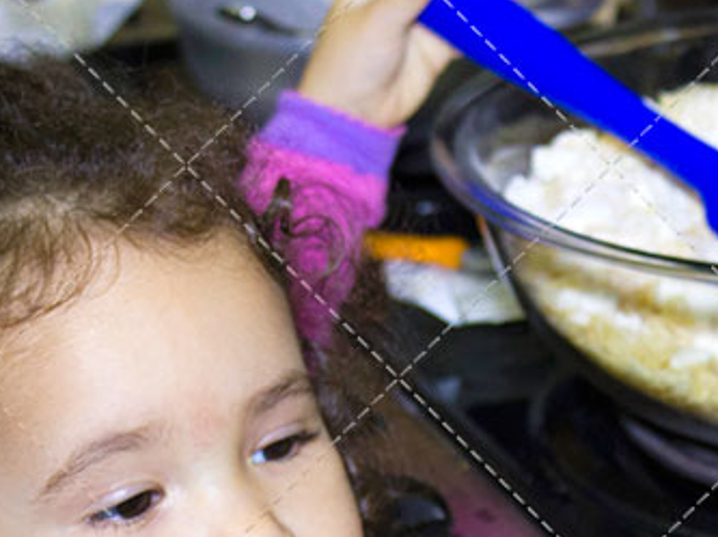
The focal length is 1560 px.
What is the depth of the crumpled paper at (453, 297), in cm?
92.1
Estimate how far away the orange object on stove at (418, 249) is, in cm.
92.6
